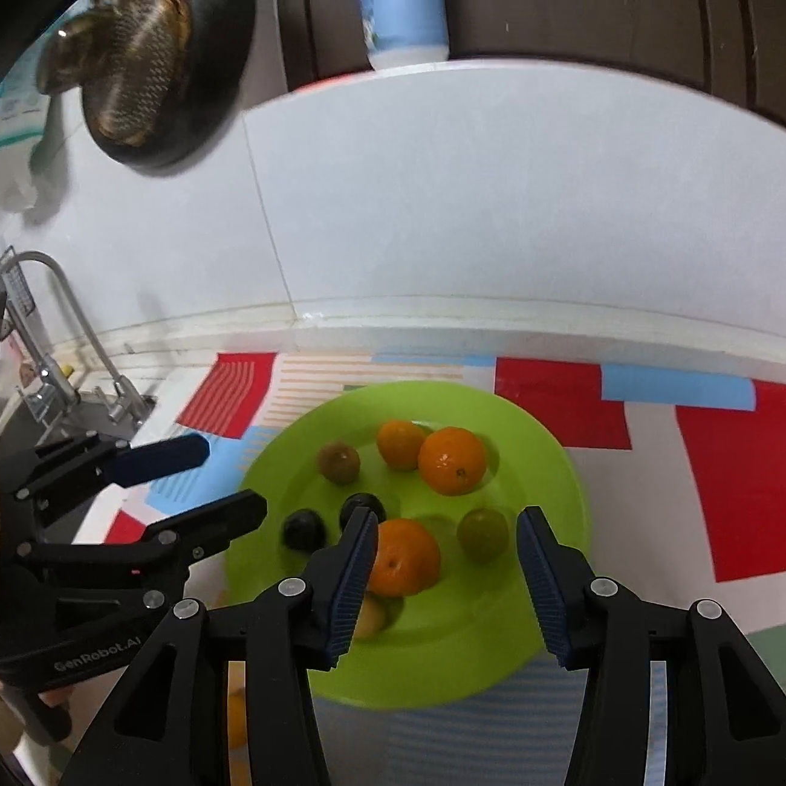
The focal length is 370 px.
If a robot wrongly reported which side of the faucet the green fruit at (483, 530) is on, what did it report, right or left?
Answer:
left
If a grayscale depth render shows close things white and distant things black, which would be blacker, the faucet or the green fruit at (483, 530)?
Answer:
the faucet
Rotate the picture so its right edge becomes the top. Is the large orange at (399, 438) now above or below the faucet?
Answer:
above
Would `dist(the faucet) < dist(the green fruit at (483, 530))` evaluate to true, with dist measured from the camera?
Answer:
no
